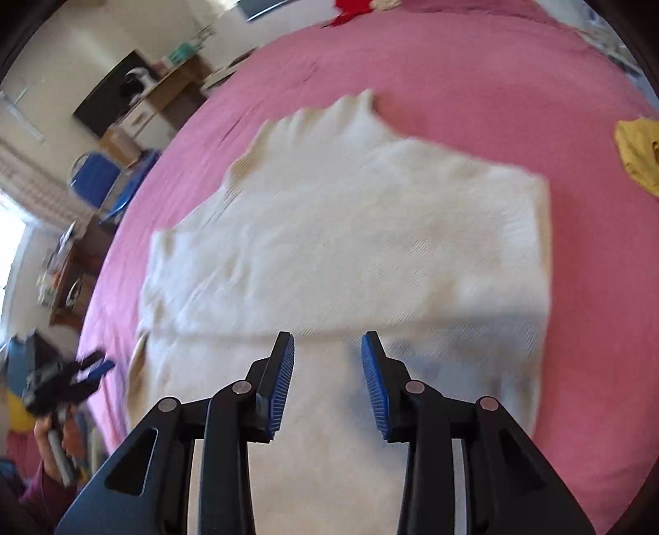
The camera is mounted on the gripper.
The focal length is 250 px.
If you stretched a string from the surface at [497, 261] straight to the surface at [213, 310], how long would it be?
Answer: Around 278 mm
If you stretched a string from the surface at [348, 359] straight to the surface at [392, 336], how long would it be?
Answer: Around 39 mm
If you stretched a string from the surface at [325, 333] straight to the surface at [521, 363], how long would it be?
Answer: Around 152 mm
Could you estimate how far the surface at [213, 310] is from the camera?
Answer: Around 264 mm
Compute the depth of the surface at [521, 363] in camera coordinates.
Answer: Around 124 mm
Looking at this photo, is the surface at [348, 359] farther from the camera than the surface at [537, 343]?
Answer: Yes
